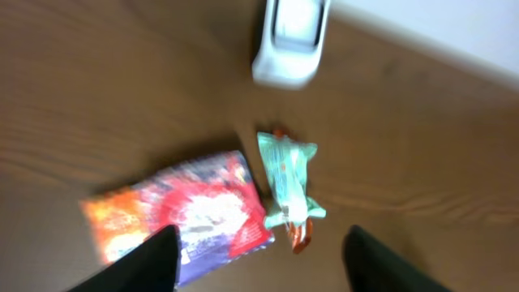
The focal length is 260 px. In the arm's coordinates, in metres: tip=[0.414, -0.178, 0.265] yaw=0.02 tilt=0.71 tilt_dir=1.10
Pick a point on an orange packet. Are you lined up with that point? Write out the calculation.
Orange packet: pixel (114, 214)
Spot straight below the gripper: (188, 204)
Gap right in the image ≈ -0.075 m
Gap up in the image ≈ -0.012 m
Image right, in the arm's axes = (cos(yaw), sin(yaw)) = (cos(0.02), sin(0.02)) = (1.000, 0.020)
Image up, in the arm's axes = (-sin(yaw), cos(yaw)) = (-0.020, 1.000)
Move = gap right · image right + gap up · image up = -0.075 · (1.000, 0.020) + (-0.012) · (-0.020, 1.000) = (-0.075, -0.013) m
Target = tip + move = (0.414, -0.178) + (-0.075, -0.013) = (0.339, -0.191) m
Distance to move = √((-0.075)² + (-0.013)²) = 0.076 m
Lined up (within 0.02 m)? 0.076 ≥ 0.02, so no
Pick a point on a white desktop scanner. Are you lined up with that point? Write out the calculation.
White desktop scanner: pixel (287, 59)
Spot straight below the gripper: (188, 204)
Gap right in the image ≈ 0.119 m
Gap up in the image ≈ 0.189 m
Image right, in the arm's axes = (cos(yaw), sin(yaw)) = (cos(0.02), sin(0.02)) = (1.000, 0.020)
Image up, in the arm's axes = (-sin(yaw), cos(yaw)) = (-0.020, 1.000)
Move = gap right · image right + gap up · image up = 0.119 · (1.000, 0.020) + 0.189 · (-0.020, 1.000) = (0.115, 0.191) m
Target = tip + move = (0.414, -0.178) + (0.115, 0.191) = (0.529, 0.013) m
Distance to move = √(0.115² + 0.191²) = 0.223 m
Lined up (within 0.02 m)? 0.223 ≥ 0.02, so no
